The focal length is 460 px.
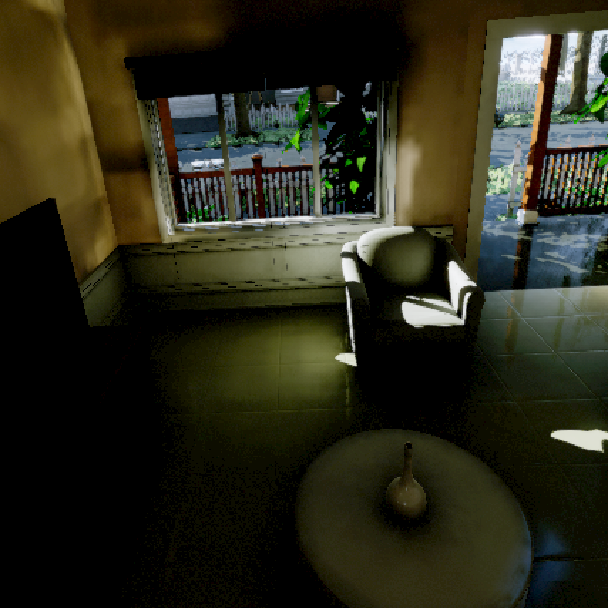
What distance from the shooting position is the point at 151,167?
11.7 feet

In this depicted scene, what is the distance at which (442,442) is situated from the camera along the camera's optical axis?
2.24 m

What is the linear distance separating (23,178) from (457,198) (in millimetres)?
3185

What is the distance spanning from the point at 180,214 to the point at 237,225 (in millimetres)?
2073

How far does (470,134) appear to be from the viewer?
3.56m

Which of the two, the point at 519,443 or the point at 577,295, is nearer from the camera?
the point at 519,443

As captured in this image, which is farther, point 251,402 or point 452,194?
point 452,194

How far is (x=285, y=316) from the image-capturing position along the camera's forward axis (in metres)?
4.08

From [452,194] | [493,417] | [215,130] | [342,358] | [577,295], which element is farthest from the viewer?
[215,130]

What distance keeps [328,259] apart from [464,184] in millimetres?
1280

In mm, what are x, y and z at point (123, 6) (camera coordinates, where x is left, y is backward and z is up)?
(1304, -3043, 2149)

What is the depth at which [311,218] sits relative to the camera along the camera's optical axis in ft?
12.7

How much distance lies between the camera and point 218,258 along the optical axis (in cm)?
397

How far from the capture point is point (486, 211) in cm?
802

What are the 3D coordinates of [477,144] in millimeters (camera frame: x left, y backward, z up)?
(-1363, -3584, 1269)

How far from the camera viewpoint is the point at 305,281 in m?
4.09

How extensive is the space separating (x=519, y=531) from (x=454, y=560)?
29cm

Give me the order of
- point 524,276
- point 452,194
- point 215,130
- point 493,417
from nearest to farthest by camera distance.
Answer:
point 493,417 → point 452,194 → point 524,276 → point 215,130

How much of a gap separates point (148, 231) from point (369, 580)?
10.2 ft

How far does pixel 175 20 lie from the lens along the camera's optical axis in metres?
3.10

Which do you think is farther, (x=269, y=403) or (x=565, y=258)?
(x=565, y=258)

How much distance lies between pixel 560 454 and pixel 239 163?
13.2 meters

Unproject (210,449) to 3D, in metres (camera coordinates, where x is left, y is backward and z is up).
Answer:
(0.56, -2.73, -0.84)
